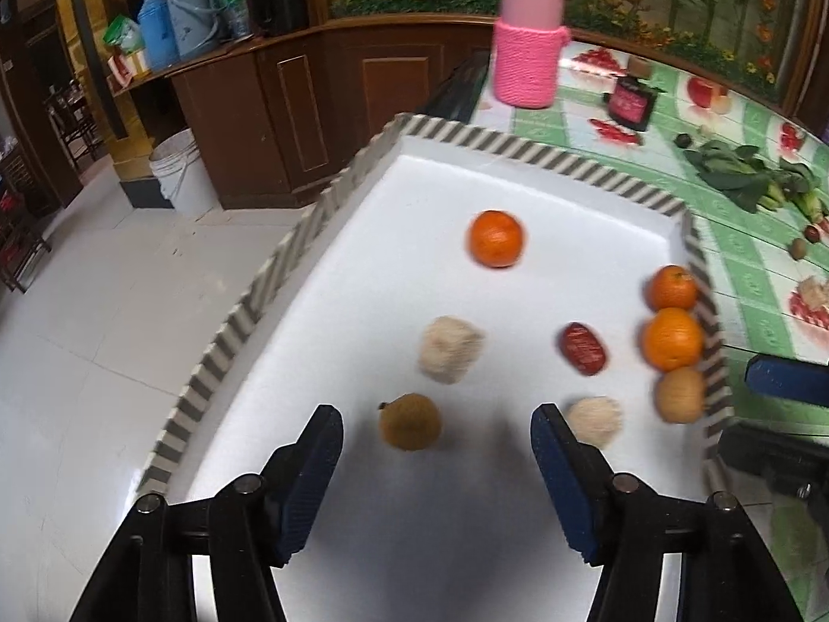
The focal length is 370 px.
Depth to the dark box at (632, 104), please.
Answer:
33.1 centimeters
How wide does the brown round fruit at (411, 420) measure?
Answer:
2.4 centimeters
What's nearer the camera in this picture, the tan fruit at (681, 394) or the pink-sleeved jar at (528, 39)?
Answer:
The tan fruit
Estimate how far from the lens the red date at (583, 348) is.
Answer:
16.5 centimeters
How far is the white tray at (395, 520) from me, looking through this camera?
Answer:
13.0 centimeters
